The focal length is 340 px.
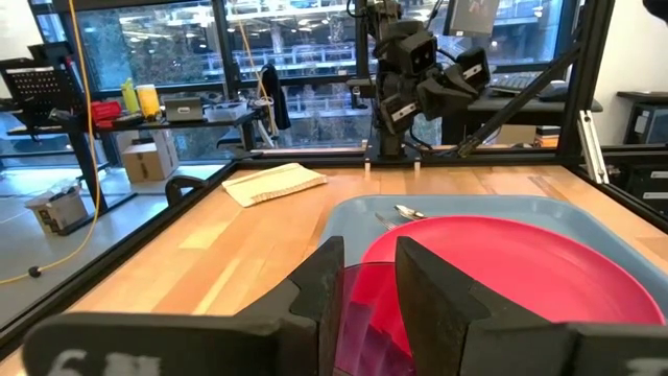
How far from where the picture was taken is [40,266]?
215.8cm

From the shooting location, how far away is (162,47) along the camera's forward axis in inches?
127.94

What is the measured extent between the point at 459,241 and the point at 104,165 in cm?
392.5

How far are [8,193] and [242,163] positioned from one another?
3.788 meters

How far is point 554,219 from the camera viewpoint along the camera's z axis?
511 millimetres

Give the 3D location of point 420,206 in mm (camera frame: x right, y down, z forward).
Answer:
(138, 25, 560)

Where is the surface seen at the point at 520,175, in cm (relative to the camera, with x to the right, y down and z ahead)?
(40.2, -3.3, 73.8)

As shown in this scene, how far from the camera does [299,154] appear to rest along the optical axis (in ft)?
2.982

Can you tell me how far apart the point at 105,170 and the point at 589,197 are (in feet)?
13.252

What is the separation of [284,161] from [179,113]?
58.32 inches

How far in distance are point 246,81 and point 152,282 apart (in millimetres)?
3169

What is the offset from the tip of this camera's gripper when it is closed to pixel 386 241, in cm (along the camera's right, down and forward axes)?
(4.9, 4.1, 29.3)

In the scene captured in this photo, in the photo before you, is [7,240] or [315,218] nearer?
[315,218]

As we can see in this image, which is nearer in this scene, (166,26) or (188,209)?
(188,209)

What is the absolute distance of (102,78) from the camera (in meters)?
3.378

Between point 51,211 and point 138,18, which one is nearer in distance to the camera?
point 51,211

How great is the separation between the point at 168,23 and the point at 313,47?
140.6 cm

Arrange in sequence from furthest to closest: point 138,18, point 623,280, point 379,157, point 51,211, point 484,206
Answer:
point 138,18, point 51,211, point 379,157, point 484,206, point 623,280

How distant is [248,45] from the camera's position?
125.52 inches

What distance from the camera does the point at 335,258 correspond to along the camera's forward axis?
88 millimetres

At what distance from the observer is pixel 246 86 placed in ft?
10.877

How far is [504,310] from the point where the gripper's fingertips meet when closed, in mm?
52

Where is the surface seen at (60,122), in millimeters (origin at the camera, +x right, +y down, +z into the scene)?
(-1689, -416, 2037)

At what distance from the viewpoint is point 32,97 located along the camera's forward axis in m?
1.992

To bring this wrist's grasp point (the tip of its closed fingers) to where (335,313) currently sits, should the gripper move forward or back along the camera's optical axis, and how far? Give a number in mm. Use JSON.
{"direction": "back", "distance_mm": 31}

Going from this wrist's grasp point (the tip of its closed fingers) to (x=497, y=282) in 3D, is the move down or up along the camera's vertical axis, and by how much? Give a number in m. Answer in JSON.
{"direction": "down", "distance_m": 0.084}

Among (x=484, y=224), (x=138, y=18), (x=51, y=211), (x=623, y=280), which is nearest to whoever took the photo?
(x=623, y=280)
